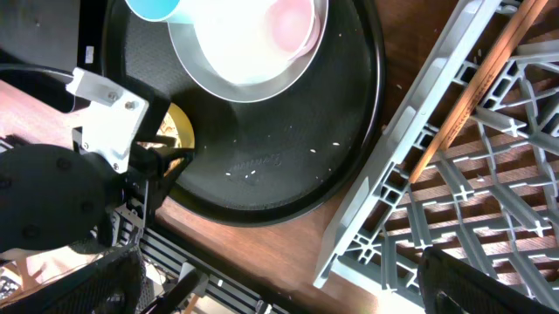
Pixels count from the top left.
How should I move, left or right, to get my gripper in line with the grey plate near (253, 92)?
Left
How far must I push the gripper forward so the fingertips line up with the grey plate?
Approx. 25.9 centimetres
